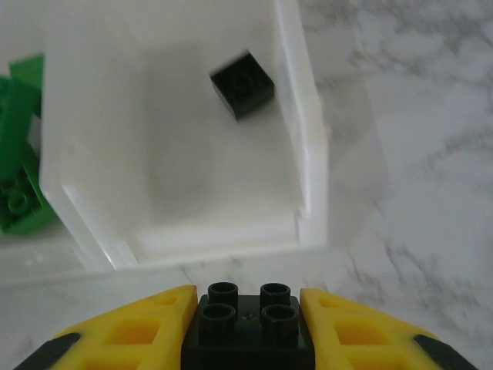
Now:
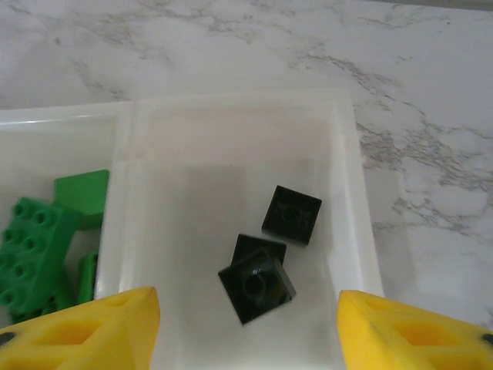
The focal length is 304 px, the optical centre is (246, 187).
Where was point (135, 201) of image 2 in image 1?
[72, 38]
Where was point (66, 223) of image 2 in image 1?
[21, 95]
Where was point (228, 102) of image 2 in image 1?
out of view
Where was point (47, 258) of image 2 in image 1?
[6, 126]
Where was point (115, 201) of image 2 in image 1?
[53, 41]
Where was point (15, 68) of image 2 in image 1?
out of view
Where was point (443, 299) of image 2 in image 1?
[400, 136]
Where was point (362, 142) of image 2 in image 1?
[316, 3]
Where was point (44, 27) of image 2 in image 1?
out of view
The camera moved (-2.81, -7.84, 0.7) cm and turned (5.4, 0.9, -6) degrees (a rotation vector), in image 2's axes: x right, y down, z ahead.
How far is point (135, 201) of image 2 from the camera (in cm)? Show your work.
In image 1: (72, 38)
Lens distortion: small
Without the rotation = (72, 38) rotated by (-5.4, -0.9, 6) degrees = (88, 54)
Parallax in y = 54 - 201 = -147 px
Pixels from centre = 54 - 187 = -133 px
Depth = (focal length · move down - pixels from centre · move ahead) / parallax = (304 · (-7.84) - (-133) · 0.7) / (-147) = (-2383.36 - (-93.1)) / (-147) = -2290.26 / (-147) = 15.6 cm
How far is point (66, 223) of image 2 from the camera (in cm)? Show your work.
In image 1: (21, 95)
Lens distortion: small
Without the rotation = (21, 95) rotated by (-5.4, -0.9, 6) degrees = (29, 102)
Parallax in y = 102 - 223 = -121 px
Pixels from centre = 102 - 187 = -85 px
Depth = (focal length · move down - pixels from centre · move ahead) / parallax = (304 · (-7.84) - (-85) · 0.7) / (-121) = (-2383.36 - (-59.5)) / (-121) = -2323.86 / (-121) = 19.2 cm
